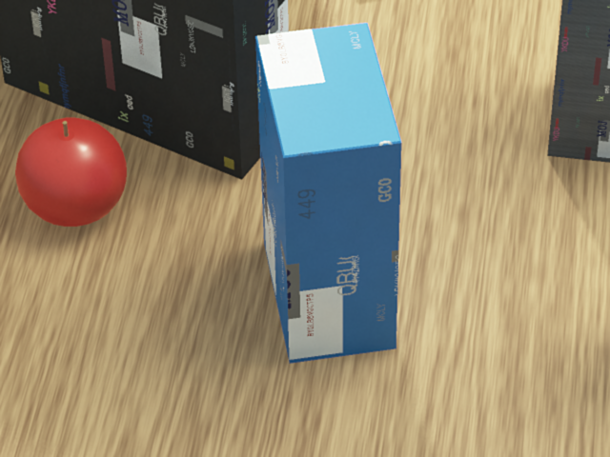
Tell me the distance from the viewpoint to the point at <190, 233>. Round it. Spell it out.

one hundred twenty-five centimetres

Please report the distance between the lens and the point at <409, 265>. Round it. Spell it out.

one hundred twenty-three centimetres

So how far away from us is the box @ <329, 190> in this picture? Round it. Spell it out.

one hundred nine centimetres

Depth of the point at <336, 57> from the viewer? Round it. Spell it out.

one hundred eleven centimetres

What's the camera depth reading for the point at <600, 66>? Round it. Spell it out.

one hundred twenty-three centimetres

How far back from the lens is the point at <404, 395>? Round it. Spell it out.

one hundred sixteen centimetres

How far does the point at <404, 395> sit from the box @ <329, 190>? Round it. Spell it out.

fourteen centimetres

Please compute the straight-line distance between the point at <291, 91> and the point at <190, 233>. Round it. Spell it out.

eighteen centimetres

